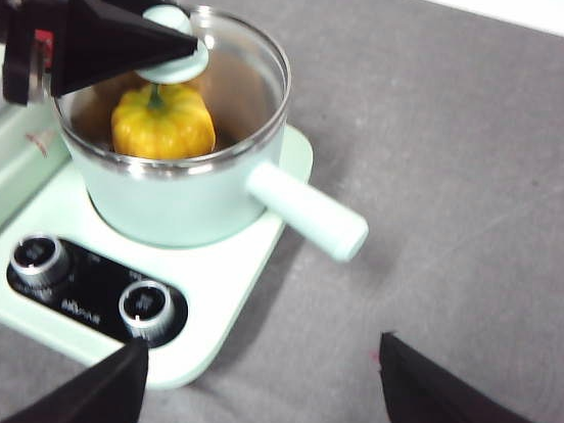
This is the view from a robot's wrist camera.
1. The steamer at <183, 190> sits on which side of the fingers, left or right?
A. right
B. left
B
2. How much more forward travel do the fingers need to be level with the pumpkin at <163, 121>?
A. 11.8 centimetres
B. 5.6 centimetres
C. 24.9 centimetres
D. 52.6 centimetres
C
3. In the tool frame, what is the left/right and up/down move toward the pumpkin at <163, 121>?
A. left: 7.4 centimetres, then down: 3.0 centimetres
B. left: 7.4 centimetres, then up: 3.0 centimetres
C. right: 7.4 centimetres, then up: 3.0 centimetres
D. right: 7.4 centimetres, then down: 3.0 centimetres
B
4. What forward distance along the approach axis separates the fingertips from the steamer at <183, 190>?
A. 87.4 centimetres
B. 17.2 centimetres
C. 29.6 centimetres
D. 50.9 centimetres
B
